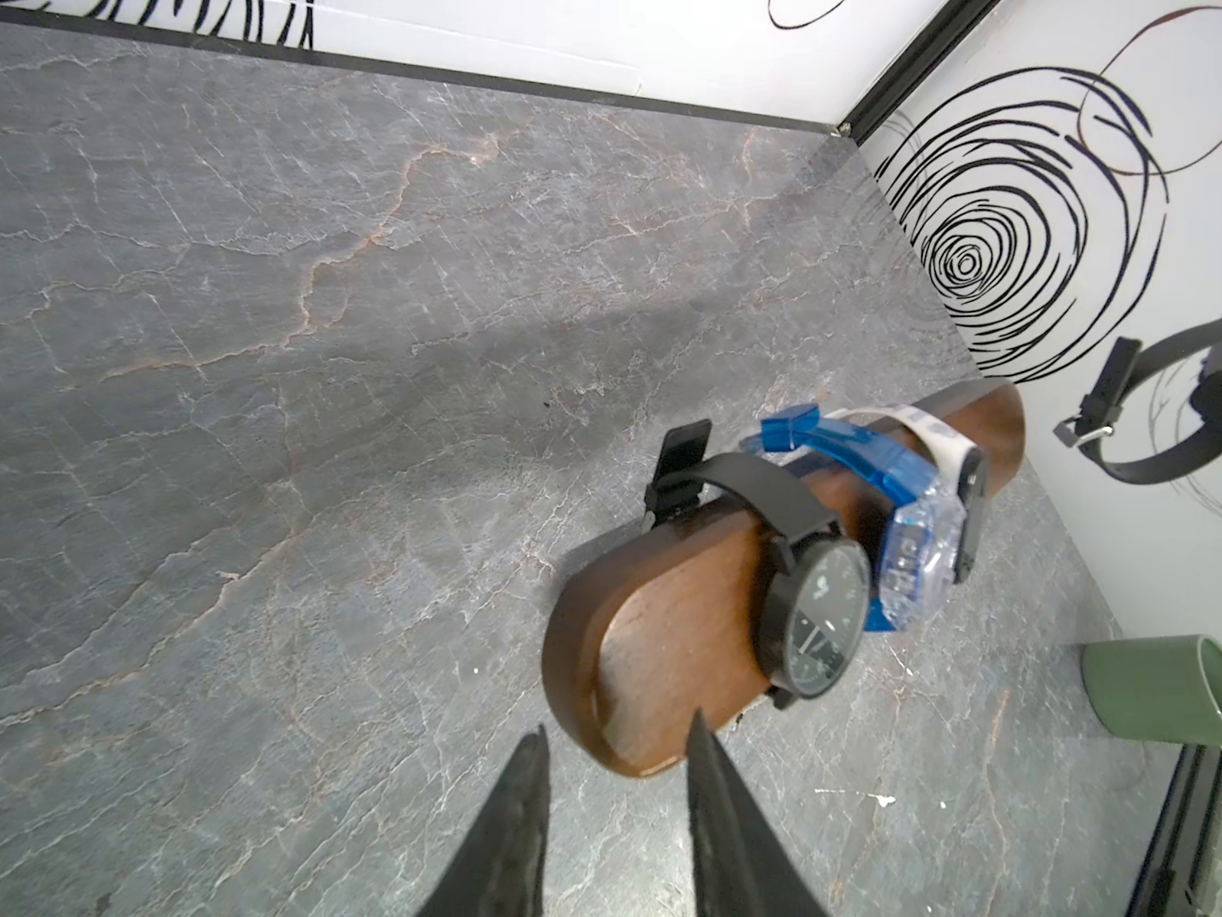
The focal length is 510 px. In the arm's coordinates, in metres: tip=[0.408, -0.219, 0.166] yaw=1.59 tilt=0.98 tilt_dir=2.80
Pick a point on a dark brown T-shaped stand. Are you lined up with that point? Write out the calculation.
Dark brown T-shaped stand: pixel (648, 641)
Where the gripper would land if lowered straight down: (593, 750)
Error right in the picture ≈ 0.009 m
Error up in the picture ≈ 0.020 m
Picture right, in the arm's axes = (cos(yaw), sin(yaw)) = (cos(1.59), sin(1.59)) = (-0.019, 1.000)
Picture up, in the arm's axes = (-sin(yaw), cos(yaw)) = (-1.000, -0.019)
Move = error right * picture right + error up * picture up = 0.009 * (-0.019, 1.000) + 0.020 * (-1.000, -0.019) = (-0.020, 0.009) m
New position = tip + move = (0.408, -0.219) + (-0.020, 0.009) = (0.388, -0.210) m
Distance to move = sqrt((-0.020)^2 + 0.009^2) = 0.022 m
Lined up (within 0.02 m)? 0.022 >= 0.02, so no
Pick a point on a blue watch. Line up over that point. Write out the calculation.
Blue watch: pixel (914, 564)
Where the gripper would land if lowered straight down: (593, 750)
Error right in the picture ≈ 0.089 m
Error up in the picture ≈ 0.040 m
Picture right, in the arm's axes = (cos(yaw), sin(yaw)) = (cos(1.59), sin(1.59)) = (-0.019, 1.000)
Picture up, in the arm's axes = (-sin(yaw), cos(yaw)) = (-1.000, -0.019)
Move = error right * picture right + error up * picture up = 0.089 * (-0.019, 1.000) + 0.040 * (-1.000, -0.019) = (-0.042, 0.088) m
New position = tip + move = (0.408, -0.219) + (-0.042, 0.088) = (0.366, -0.131) m
Distance to move = sqrt((-0.042)^2 + 0.088^2) = 0.098 m
Lined up already (within 0.02 m)? 0.098 >= 0.02, so no
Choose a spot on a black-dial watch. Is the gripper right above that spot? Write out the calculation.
Black-dial watch: pixel (812, 618)
Where the gripper would land if lowered straight down: (593, 750)
Error right in the picture ≈ 0.056 m
Error up in the picture ≈ 0.026 m
Picture right, in the arm's axes = (cos(yaw), sin(yaw)) = (cos(1.59), sin(1.59)) = (-0.019, 1.000)
Picture up, in the arm's axes = (-sin(yaw), cos(yaw)) = (-1.000, -0.019)
Move = error right * picture right + error up * picture up = 0.056 * (-0.019, 1.000) + 0.026 * (-1.000, -0.019) = (-0.027, 0.056) m
New position = tip + move = (0.408, -0.219) + (-0.027, 0.056) = (0.381, -0.163) m
Distance to move = sqrt((-0.027)^2 + 0.056^2) = 0.062 m
Lined up (within 0.02 m)? 0.062 >= 0.02, so no
